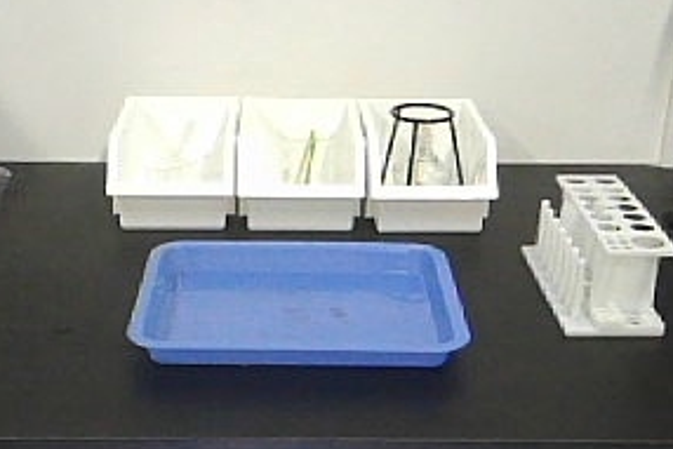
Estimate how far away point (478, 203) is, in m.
1.382
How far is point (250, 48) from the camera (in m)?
1.594
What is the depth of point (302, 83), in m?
1.607
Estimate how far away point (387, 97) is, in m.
1.603
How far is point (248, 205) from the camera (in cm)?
142.4
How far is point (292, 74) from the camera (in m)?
1.607
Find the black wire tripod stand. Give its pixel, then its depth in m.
(417, 114), 1.562 m
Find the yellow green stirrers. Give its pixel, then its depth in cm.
(307, 165), 156.4 cm
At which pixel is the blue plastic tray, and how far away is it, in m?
(198, 304), 1.239 m
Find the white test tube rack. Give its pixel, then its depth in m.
(594, 259), 1.172 m
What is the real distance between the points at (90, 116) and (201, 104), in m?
0.168
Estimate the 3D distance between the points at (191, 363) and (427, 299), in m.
0.283
